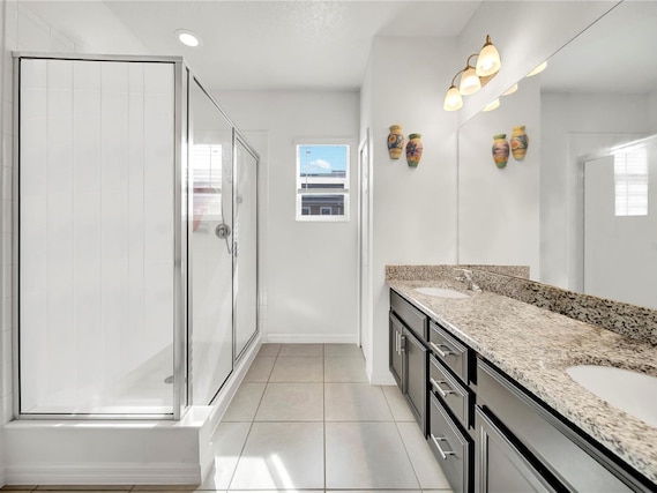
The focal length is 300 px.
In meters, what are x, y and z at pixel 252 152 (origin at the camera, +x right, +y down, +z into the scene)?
(-0.74, -0.90, 2.90)

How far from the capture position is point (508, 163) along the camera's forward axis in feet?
5.98

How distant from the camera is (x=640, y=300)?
3.45 feet

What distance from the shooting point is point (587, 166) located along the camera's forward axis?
124cm

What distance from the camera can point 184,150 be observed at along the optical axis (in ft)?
4.73

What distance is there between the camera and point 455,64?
2.40m

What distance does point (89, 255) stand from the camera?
1.44 metres

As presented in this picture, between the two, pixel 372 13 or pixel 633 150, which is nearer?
pixel 633 150

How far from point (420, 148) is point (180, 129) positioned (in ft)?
5.59

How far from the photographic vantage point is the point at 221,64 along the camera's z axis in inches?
107

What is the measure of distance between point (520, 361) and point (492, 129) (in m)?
1.64

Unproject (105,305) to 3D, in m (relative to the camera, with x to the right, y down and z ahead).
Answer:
(-1.09, 0.29, 1.46)

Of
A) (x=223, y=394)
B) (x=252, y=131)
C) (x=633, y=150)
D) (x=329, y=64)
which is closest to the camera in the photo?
(x=633, y=150)

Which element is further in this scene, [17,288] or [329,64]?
[329,64]

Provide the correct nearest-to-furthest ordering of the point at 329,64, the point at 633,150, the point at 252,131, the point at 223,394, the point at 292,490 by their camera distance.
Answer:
the point at 633,150 → the point at 292,490 → the point at 223,394 → the point at 329,64 → the point at 252,131

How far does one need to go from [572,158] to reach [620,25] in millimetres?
477

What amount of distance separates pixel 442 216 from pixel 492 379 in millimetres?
1647

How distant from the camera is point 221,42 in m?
2.42

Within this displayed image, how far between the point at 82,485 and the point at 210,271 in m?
1.15

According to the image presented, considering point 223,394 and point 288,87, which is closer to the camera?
point 223,394

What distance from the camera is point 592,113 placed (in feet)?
3.96

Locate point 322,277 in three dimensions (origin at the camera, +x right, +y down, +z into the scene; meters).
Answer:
(-0.07, 0.34, 3.25)

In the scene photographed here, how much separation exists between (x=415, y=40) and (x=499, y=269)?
1.87 metres
